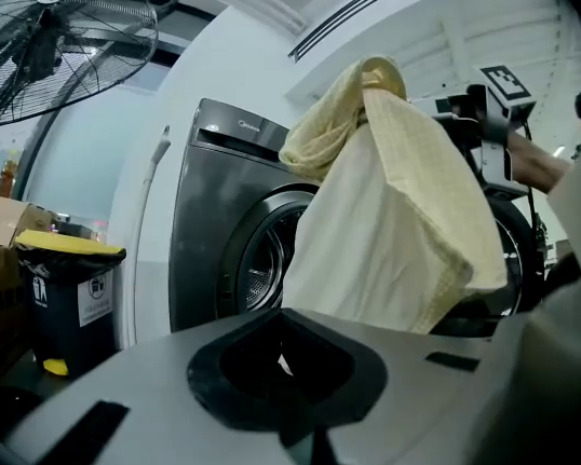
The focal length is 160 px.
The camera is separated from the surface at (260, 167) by 29.2 centimetres.
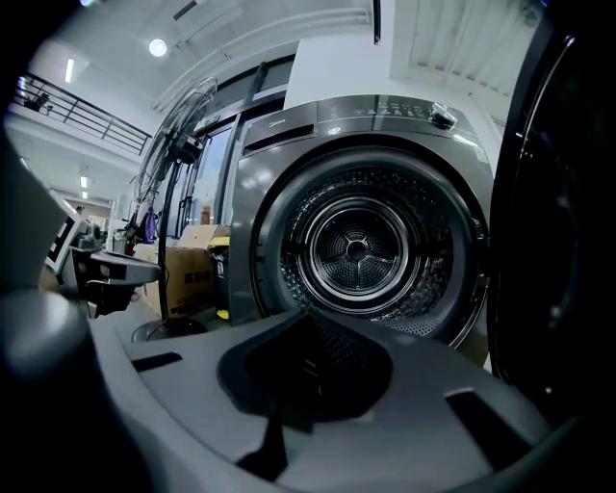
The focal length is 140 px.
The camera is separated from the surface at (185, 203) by 190.6 centimetres.
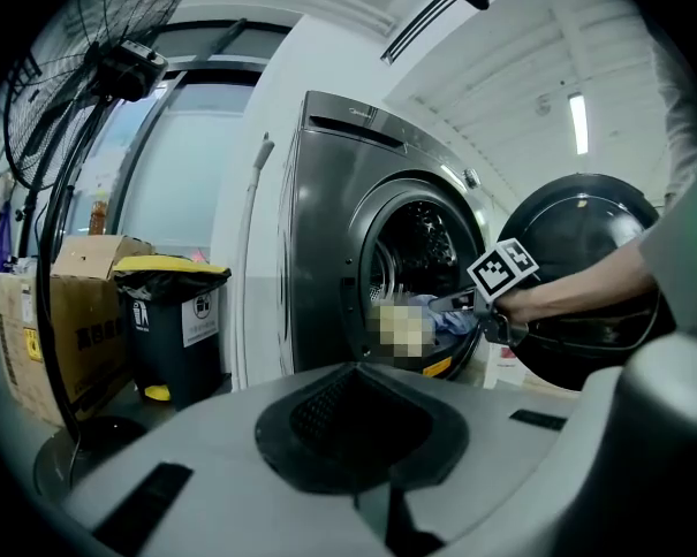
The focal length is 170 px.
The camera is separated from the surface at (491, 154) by 206.5 centimetres.
